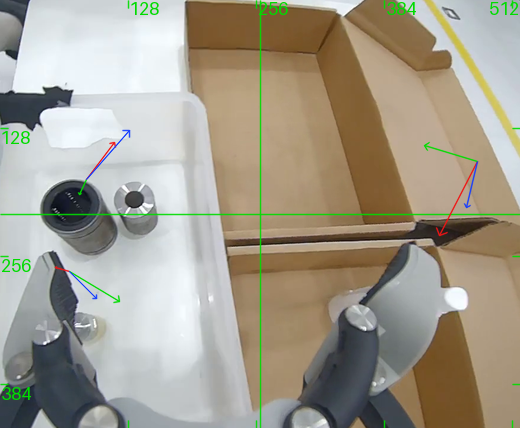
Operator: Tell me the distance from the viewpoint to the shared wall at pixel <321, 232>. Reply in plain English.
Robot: From where the picture was taken, the shared wall at pixel <321, 232> is about 273 mm away.
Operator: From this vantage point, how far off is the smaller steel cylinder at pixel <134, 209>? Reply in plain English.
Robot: The z-distance from the camera to the smaller steel cylinder at pixel <134, 209> is 253 mm.
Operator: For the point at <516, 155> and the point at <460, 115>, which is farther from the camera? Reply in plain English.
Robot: In terms of distance to the camera, between the point at <516, 155> and the point at <460, 115> the larger belongs to the point at <516, 155>.
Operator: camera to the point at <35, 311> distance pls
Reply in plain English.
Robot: The camera sees the point at <35, 311> at a depth of 79 mm.
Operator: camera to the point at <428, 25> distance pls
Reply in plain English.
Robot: The scene depth at the point at <428, 25> is 1857 mm.
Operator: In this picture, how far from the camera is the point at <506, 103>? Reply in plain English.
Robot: Relative to the camera, the point at <506, 103> sits at a depth of 1756 mm.
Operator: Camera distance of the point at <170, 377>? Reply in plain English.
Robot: The z-distance from the camera to the point at <170, 377> is 251 mm.
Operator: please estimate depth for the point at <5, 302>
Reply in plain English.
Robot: By my estimate, the point at <5, 302> is 234 mm from the camera.
